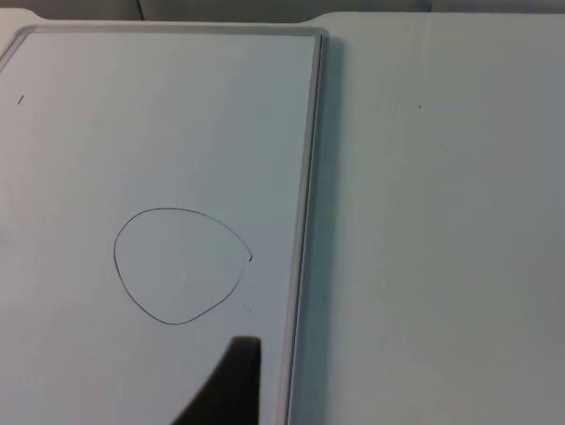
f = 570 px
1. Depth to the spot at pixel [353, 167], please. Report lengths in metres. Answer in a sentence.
The spot at pixel [353, 167] appears at a camera distance of 0.541m.
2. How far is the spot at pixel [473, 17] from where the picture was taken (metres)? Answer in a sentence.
In this image, the depth of the spot at pixel [473, 17] is roughly 0.709m.
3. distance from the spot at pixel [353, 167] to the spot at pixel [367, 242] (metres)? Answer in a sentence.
The spot at pixel [353, 167] and the spot at pixel [367, 242] are 0.093m apart.
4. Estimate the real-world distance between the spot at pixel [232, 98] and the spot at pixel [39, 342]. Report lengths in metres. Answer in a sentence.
The spot at pixel [232, 98] and the spot at pixel [39, 342] sit about 0.319m from each other.
